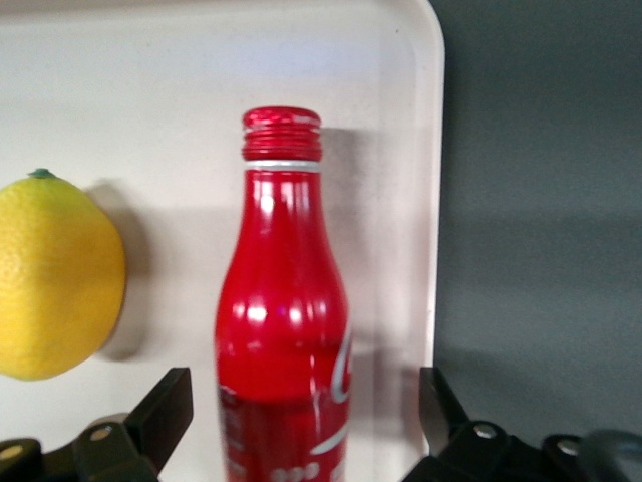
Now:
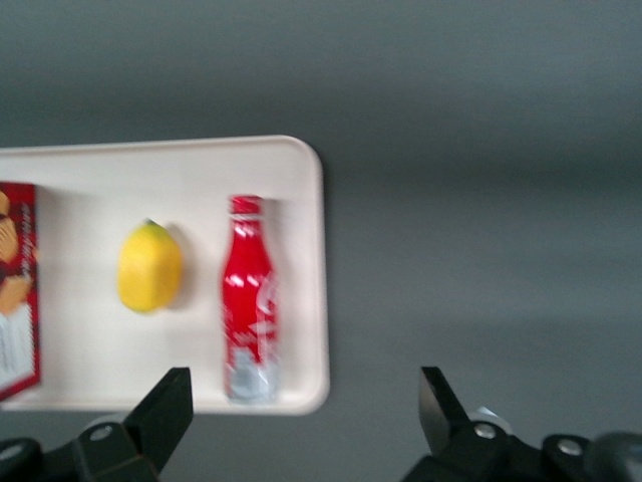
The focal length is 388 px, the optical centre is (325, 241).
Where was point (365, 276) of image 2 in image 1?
[533, 315]
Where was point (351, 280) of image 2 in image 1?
[499, 322]
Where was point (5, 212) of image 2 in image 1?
out of view
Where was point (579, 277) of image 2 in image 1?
out of view
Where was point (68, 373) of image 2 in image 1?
out of view
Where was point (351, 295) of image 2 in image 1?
[497, 355]
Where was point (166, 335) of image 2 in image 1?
[100, 410]
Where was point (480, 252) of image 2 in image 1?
out of view
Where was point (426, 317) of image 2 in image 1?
out of view
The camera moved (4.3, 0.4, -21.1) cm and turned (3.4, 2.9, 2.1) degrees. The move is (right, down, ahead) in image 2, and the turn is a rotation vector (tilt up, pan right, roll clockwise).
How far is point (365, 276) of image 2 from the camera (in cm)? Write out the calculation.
In image 1: (533, 315)
Lens distortion: small
With the camera's turn undone = (533, 315) rotated by (-3.4, -2.9, -2.1) degrees = (514, 330)
Disparity in x = 514 - 365 = 149 px
Pixels from centre = 514 - 325 = 189 px
Depth = (focal length · move right - pixels from centre · move ahead) / disparity = (388 · 4.3 - 189 · (-21.1)) / 149 = (1668.4 - (-3987.9)) / 149 = 5656.3 / 149 = 38.0 cm
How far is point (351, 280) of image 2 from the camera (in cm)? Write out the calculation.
In image 1: (499, 322)
Lens distortion: small
With the camera's turn undone = (499, 322) rotated by (-3.4, -2.9, -2.1) degrees = (481, 338)
Disparity in x = 481 - 351 = 130 px
Pixels from centre = 481 - 325 = 156 px
Depth = (focal length · move right - pixels from centre · move ahead) / disparity = (388 · 4.3 - 156 · (-21.1)) / 130 = (1668.4 - (-3291.6)) / 130 = 4960 / 130 = 38.2 cm
